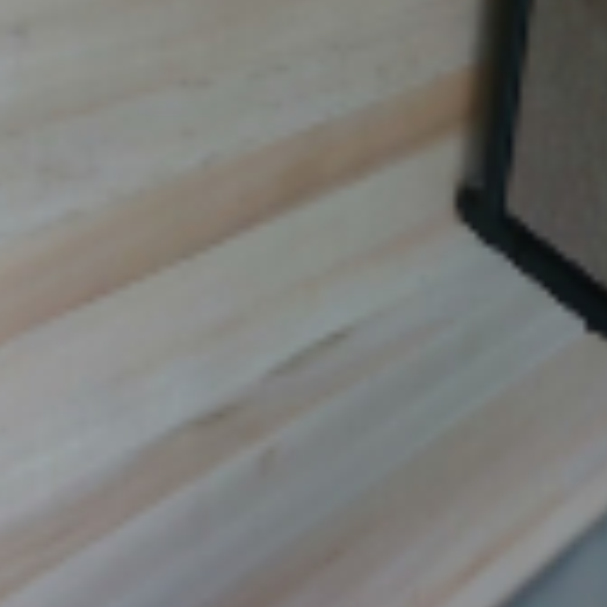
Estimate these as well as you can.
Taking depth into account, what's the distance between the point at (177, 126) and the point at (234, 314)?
~9.7 cm
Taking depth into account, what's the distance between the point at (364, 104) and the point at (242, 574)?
~23.6 cm
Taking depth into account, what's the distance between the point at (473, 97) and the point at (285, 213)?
~15.6 cm
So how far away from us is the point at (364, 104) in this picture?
~51.7 cm
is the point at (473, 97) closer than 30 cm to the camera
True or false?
False
